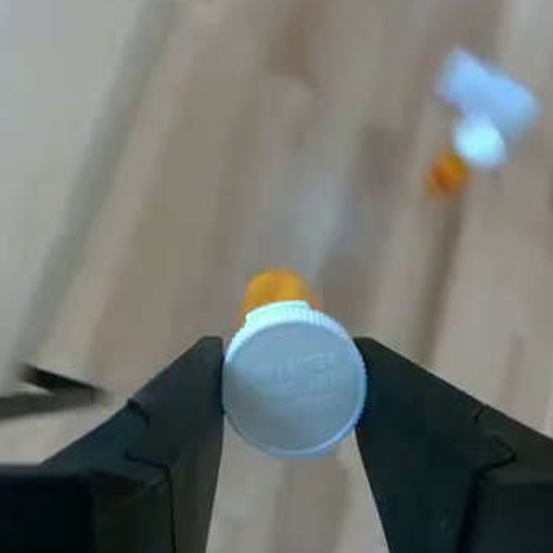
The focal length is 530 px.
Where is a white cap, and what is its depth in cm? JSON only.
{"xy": [294, 367], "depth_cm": 8.8}
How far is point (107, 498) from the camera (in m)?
0.04
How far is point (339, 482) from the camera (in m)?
0.33
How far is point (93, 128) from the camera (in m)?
0.21
